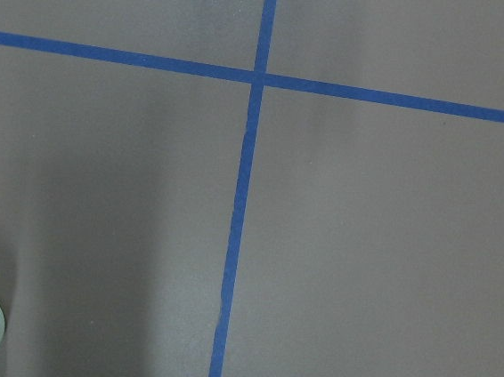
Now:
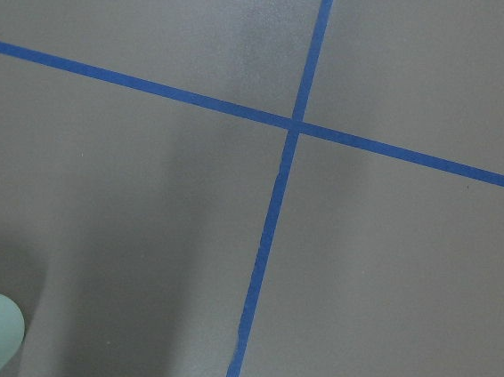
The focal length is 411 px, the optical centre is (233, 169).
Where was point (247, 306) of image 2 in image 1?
[227, 270]
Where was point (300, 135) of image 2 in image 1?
[265, 88]
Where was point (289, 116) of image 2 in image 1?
[251, 68]
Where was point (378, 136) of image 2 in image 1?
[348, 80]
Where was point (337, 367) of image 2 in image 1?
[322, 318]
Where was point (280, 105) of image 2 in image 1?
[241, 57]
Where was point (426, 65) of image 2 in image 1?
out of view
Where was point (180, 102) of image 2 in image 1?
[131, 66]
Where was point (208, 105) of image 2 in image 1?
[162, 66]
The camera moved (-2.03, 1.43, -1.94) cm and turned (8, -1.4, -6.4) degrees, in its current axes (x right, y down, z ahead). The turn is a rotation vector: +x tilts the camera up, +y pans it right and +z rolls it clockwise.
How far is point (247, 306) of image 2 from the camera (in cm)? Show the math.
Match in image 1: (227, 270)
Lens distortion: small
With the camera's turn undone = (227, 270) rotated by (-8, 1.4, 6.4) degrees = (222, 332)
Disparity in y = 332 - 306 = 26 px
Pixels from centre = 332 - 169 = 163 px
Depth = (focal length * move down - pixels from centre * move ahead) / disparity = (411 * 1.43 - 163 * (-1.94)) / 26 = (587.73 - (-316.22)) / 26 = 903.95 / 26 = 34.8 cm
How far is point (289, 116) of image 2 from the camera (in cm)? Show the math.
Match in image 1: (251, 68)
Lens distortion: small
With the camera's turn undone = (251, 68) rotated by (-8, 1.4, 6.4) degrees = (268, 130)
Disparity in x = 268 - 289 = -21 px
Pixels from centre = 268 - 233 = 35 px
Depth = (focal length * move right - pixels from centre * move ahead) / disparity = (411 * (-2.03) - 35 * (-1.94)) / (-21) = (-834.33 - (-67.9)) / (-21) = -766.43 / (-21) = 36.5 cm
